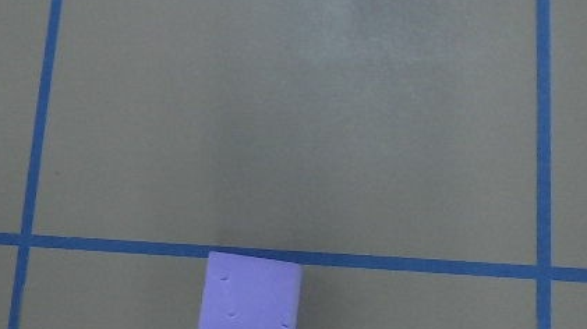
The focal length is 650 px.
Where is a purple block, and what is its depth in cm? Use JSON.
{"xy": [251, 294], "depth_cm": 43.5}
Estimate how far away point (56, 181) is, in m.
0.533
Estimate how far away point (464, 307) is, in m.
0.473
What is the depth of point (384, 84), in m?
0.509
